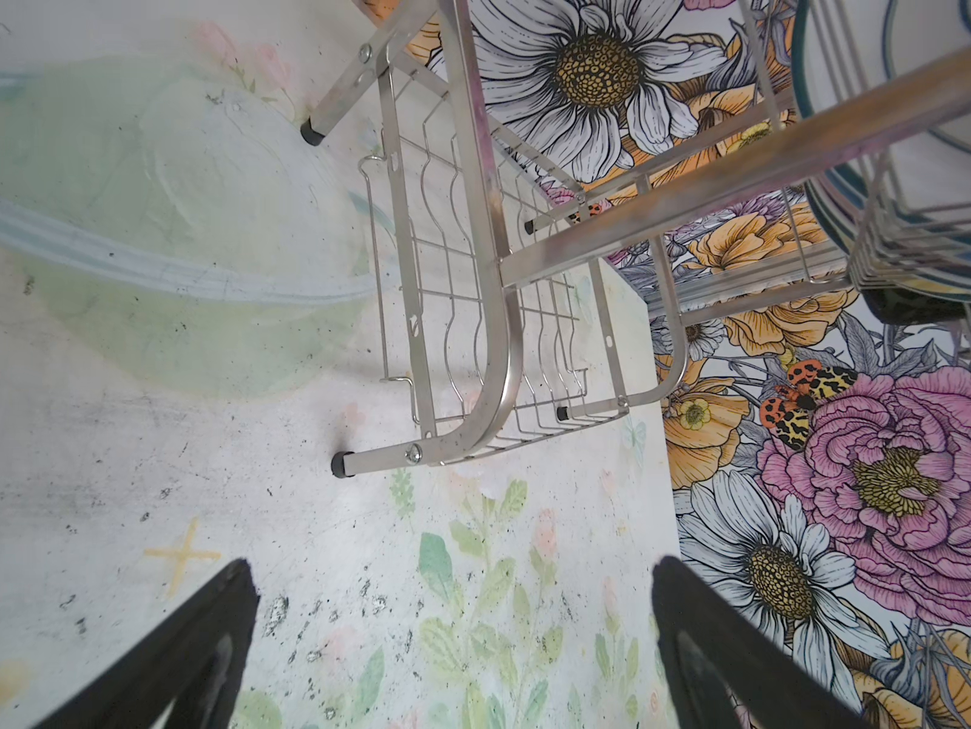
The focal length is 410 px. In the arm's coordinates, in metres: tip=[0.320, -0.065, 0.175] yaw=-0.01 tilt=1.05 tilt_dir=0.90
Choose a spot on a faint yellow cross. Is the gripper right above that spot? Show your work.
Faint yellow cross: at (181, 555)
Spot straight below the gripper: (210, 529)
Error right in the picture: about -0.011 m
Error up in the picture: about -0.009 m
Picture right, in the arm's axes = (cos(yaw), sin(yaw)) = (cos(-0.01), sin(-0.01)) = (1.000, -0.010)
Picture up, in the arm's axes = (-sin(yaw), cos(yaw)) = (0.010, 1.000)
Move = error right * picture right + error up * picture up = -0.011 * (1.000, -0.010) + (-0.009) * (0.010, 1.000) = (-0.011, -0.009) m
New position = tip + move = (0.320, -0.065) + (-0.011, -0.009) = (0.309, -0.074) m
Length of the move = sqrt((-0.011)^2 + (-0.009)^2) = 0.014 m
Lined up (within 0.02 m)? 0.014 < 0.02, so yes
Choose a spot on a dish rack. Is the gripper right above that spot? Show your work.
Dish rack: at (497, 378)
Spot straight below the gripper: (210, 529)
Error right in the picture: about 0.062 m
Error up in the picture: about 0.063 m
Picture right, in the arm's axes = (cos(yaw), sin(yaw)) = (cos(-0.01), sin(-0.01)) = (1.000, -0.010)
Picture up, in the arm's axes = (-sin(yaw), cos(yaw)) = (0.010, 1.000)
Move = error right * picture right + error up * picture up = 0.062 * (1.000, -0.010) + 0.063 * (0.010, 1.000) = (0.063, 0.062) m
New position = tip + move = (0.320, -0.065) + (0.063, 0.062) = (0.383, -0.003) m
Length of the move = sqrt(0.063^2 + 0.062^2) = 0.088 m
Lined up (within 0.02 m)? 0.088 >= 0.02, so no
